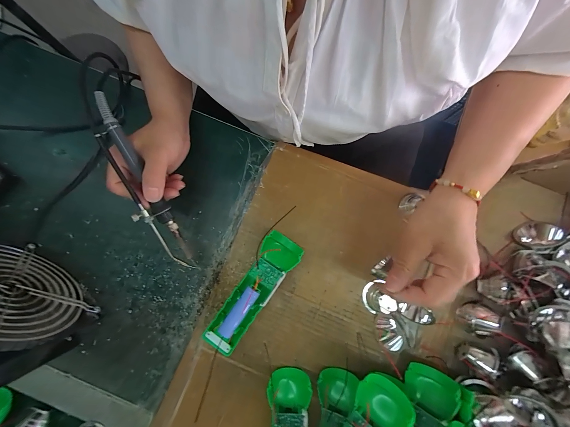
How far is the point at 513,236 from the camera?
307 mm

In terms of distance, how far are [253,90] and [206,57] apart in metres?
0.052

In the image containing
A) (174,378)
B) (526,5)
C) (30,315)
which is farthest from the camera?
(174,378)

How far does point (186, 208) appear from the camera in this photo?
33.2cm

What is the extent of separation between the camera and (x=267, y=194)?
335 millimetres

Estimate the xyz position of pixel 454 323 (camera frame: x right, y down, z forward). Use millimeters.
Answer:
(214, 139, 303)

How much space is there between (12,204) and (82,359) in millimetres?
213

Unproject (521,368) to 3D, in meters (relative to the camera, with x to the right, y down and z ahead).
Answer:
(0.257, 0.169, 0.261)

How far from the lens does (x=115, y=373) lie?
300mm

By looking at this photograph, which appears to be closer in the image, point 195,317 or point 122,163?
point 122,163

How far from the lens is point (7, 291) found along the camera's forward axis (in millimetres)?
228

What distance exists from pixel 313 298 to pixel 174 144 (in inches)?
10.15

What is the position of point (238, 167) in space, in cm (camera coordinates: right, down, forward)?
(-6.7, -6.7, 34.5)

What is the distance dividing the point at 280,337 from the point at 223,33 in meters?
0.333

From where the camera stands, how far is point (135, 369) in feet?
0.995

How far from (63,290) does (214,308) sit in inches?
6.81

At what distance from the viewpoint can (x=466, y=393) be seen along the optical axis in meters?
0.240

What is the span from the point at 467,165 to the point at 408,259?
0.329ft

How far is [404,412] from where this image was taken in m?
0.223

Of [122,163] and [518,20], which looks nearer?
[518,20]

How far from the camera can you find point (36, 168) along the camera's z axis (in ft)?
1.054

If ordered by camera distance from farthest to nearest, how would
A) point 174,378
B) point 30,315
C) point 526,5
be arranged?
point 174,378
point 30,315
point 526,5

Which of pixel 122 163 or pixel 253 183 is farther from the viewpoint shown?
pixel 253 183
